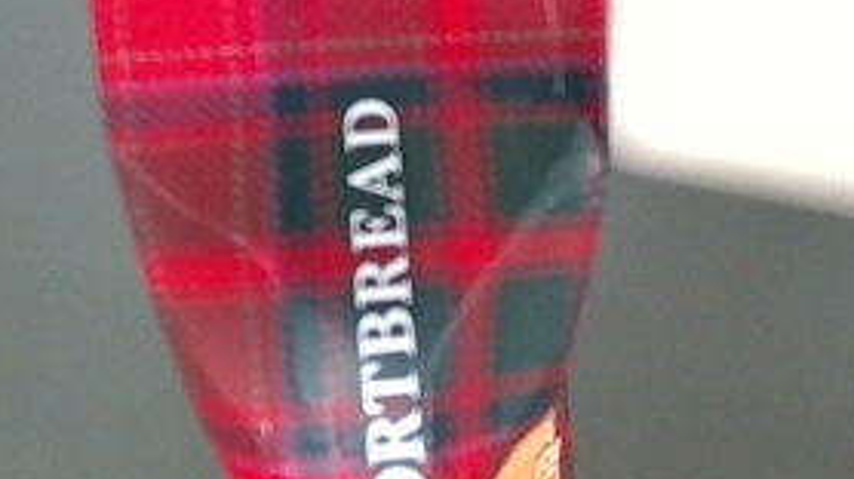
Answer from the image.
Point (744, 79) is 0.0 cm above the table.
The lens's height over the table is 46.3 cm.
